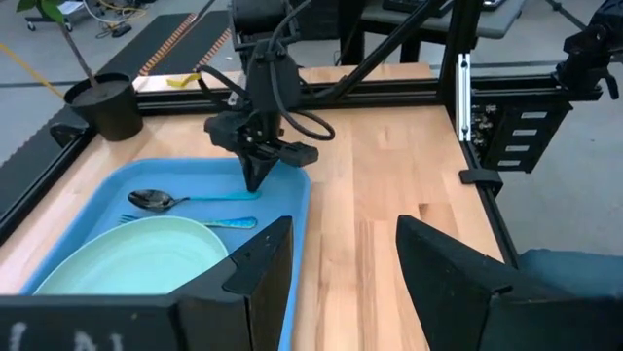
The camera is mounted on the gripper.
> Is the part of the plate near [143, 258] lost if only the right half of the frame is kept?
Yes.
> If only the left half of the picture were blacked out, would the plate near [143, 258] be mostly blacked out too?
Yes.
